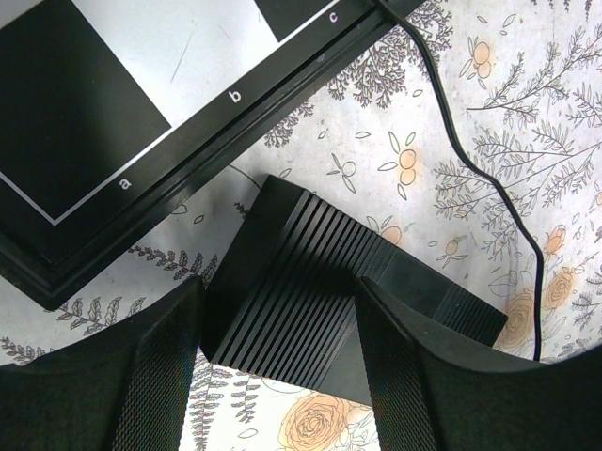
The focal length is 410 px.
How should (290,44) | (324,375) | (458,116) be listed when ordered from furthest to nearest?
(458,116), (324,375), (290,44)

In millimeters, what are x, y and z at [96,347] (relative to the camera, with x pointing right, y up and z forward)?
(-42, -25, 80)

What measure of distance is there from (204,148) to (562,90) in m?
0.212

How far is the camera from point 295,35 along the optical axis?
107 millimetres

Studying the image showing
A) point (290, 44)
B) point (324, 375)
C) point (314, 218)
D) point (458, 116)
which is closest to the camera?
point (290, 44)

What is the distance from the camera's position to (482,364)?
68mm

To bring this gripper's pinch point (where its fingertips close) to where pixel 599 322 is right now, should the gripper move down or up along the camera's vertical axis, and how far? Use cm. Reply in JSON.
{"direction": "down", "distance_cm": 5.4}

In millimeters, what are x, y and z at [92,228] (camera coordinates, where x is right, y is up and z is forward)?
(-50, -1, 95)

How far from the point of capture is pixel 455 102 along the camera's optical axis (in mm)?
189

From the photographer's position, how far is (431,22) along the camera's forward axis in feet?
0.561

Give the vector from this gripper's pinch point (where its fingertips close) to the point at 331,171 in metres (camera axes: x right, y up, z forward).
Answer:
(0.020, 0.042, 0.017)

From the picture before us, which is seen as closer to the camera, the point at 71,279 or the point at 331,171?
the point at 71,279

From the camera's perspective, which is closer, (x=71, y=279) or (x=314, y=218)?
(x=71, y=279)

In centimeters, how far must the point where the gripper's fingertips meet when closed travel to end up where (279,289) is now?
0.9

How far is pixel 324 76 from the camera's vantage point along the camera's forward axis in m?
0.112

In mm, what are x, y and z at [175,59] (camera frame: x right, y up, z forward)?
(-30, 39, 95)

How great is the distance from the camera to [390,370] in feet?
0.330

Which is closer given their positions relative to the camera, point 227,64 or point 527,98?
point 227,64

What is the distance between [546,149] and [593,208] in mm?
72

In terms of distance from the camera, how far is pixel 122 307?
140 mm

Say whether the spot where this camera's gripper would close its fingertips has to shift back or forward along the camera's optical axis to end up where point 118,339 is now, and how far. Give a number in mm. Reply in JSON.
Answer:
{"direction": "back", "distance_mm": 64}

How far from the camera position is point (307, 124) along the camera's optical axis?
0.156m

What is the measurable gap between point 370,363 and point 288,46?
0.095 m

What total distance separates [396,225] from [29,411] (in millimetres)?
163

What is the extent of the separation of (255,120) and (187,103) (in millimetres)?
18

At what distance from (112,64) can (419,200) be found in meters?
0.145

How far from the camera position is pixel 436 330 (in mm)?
95
